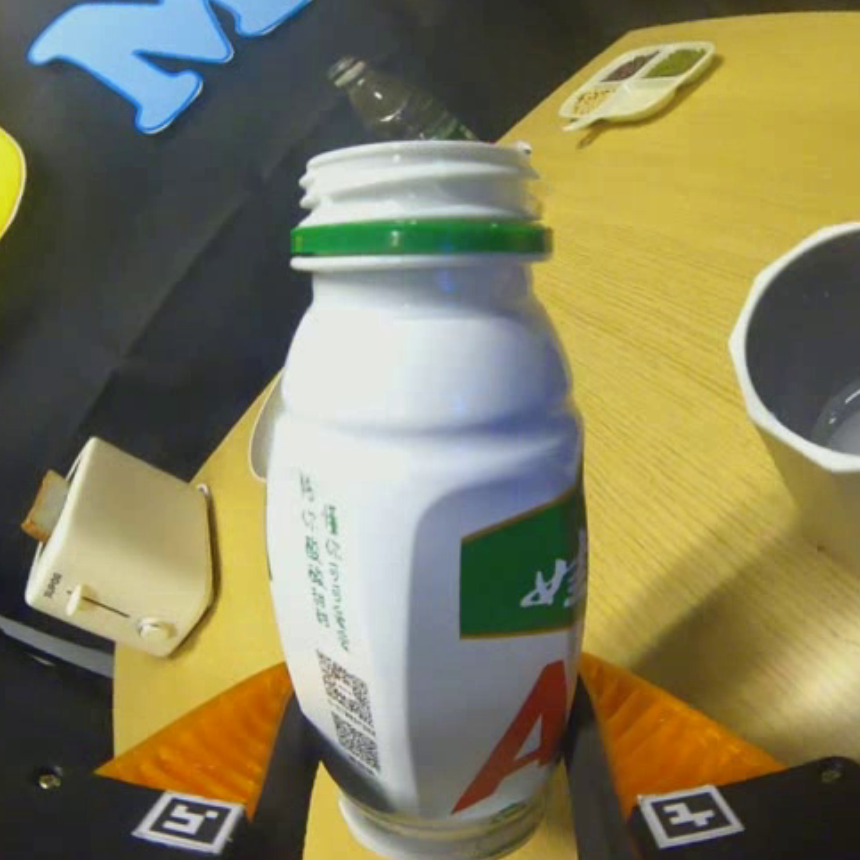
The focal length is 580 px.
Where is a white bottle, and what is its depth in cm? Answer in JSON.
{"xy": [426, 481], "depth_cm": 7.3}
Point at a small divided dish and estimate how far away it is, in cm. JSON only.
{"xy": [638, 81], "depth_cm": 49.7}
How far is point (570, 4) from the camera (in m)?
0.708
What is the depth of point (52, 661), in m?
0.696
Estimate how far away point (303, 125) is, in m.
0.671
